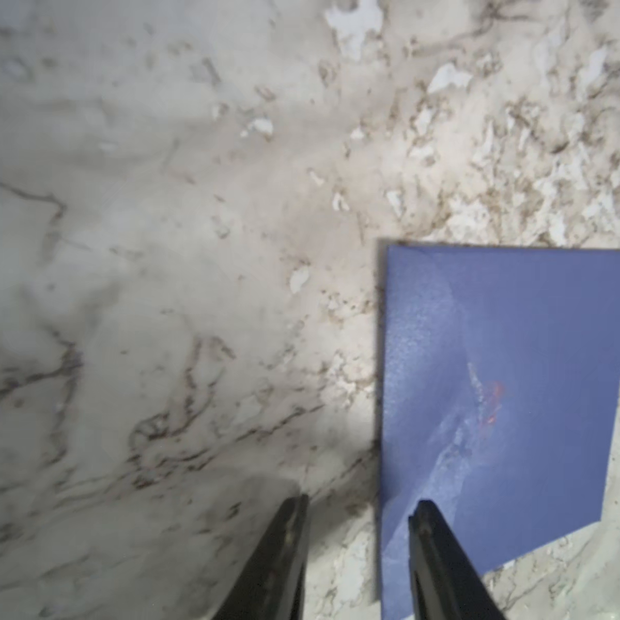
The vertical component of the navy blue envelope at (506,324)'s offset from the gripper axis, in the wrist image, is three centimetres up.
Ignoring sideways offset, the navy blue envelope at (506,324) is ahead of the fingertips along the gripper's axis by four centimetres.
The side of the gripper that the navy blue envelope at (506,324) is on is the right.
